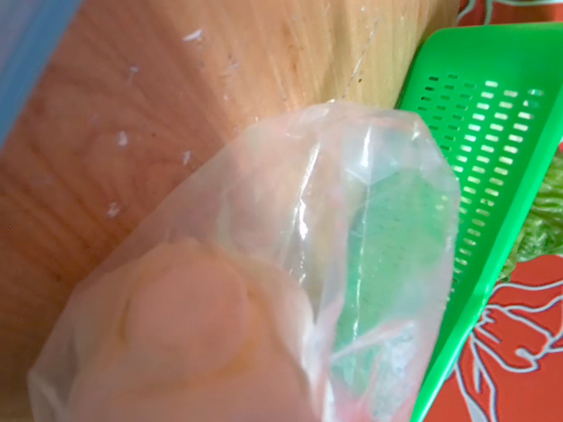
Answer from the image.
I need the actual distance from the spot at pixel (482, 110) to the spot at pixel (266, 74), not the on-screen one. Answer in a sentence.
The straight-line distance between the spot at pixel (482, 110) and the spot at pixel (266, 74) is 0.217 meters.
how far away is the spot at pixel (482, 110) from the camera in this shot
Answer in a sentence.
From where the picture was taken, the spot at pixel (482, 110) is about 0.296 meters away.
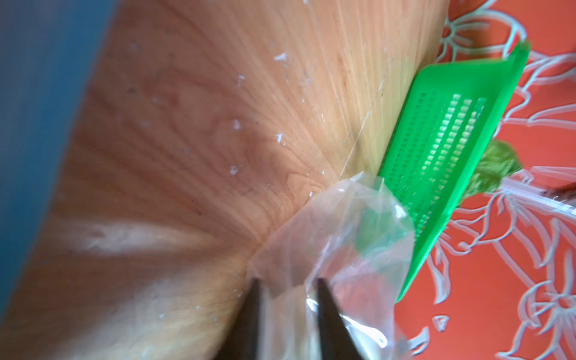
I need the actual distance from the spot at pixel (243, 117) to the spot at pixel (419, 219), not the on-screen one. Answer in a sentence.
The straight-line distance between the spot at pixel (243, 117) and the spot at pixel (419, 219) is 0.287 meters.
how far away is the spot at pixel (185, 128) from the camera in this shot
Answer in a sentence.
From where the picture was taken, the spot at pixel (185, 128) is about 0.061 meters away.
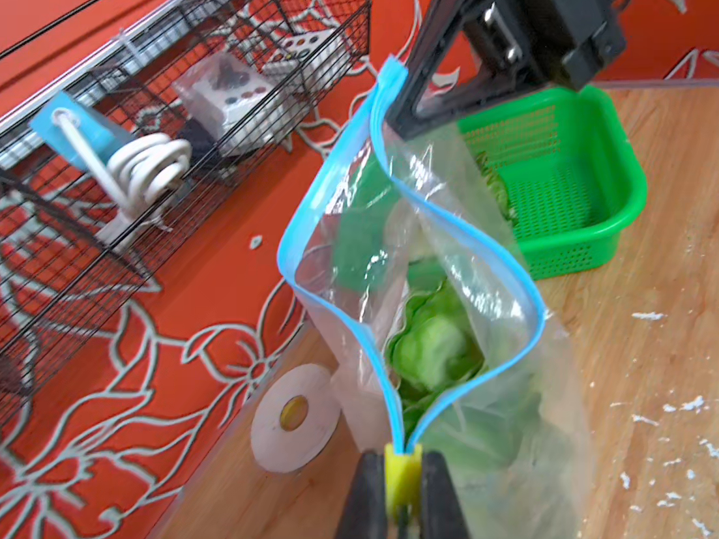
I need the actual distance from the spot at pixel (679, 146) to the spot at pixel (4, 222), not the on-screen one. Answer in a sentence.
The straight-line distance between the spot at pixel (679, 146) and the spot at pixel (4, 222) is 0.761 meters.
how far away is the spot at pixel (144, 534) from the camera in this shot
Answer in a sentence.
From where the picture was taken, the spot at pixel (144, 534) is about 0.602 meters away.
